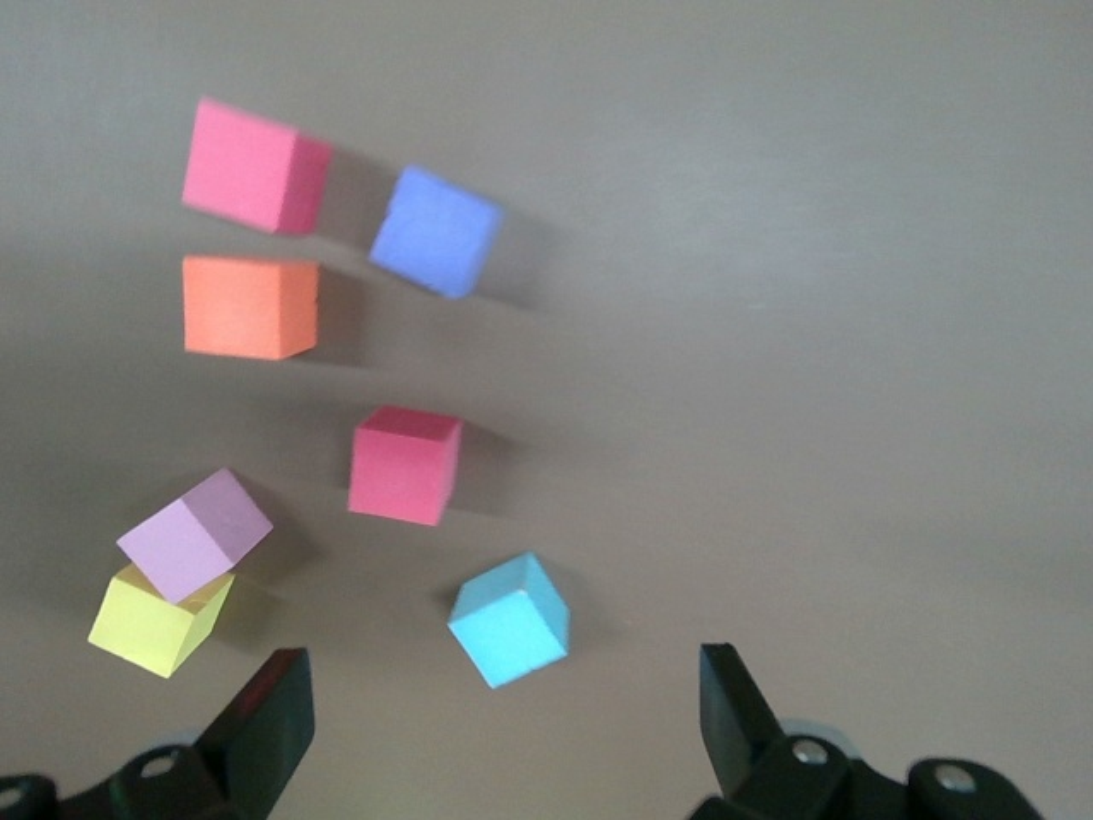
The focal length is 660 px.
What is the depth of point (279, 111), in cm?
43.2
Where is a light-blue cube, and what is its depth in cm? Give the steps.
Position in the image: (509, 620)
Opposite edges: (485, 571), (535, 670)
Apparent span = sqrt((535 - 485)^2 + (670 - 571)^2) = 111 px
True span ≈ 8.0 cm
Distance = focal length * true span / apparent span = 660 * 8.0 / 111 = 47.6 cm
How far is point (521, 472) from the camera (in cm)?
48.5
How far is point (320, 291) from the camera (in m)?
0.460
